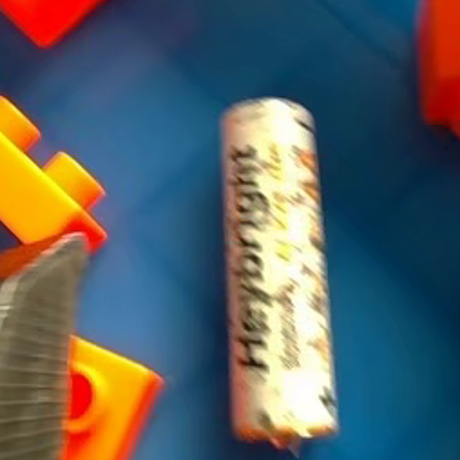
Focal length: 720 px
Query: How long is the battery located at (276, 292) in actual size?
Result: 5.1 cm
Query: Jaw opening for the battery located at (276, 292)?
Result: 1.4 cm
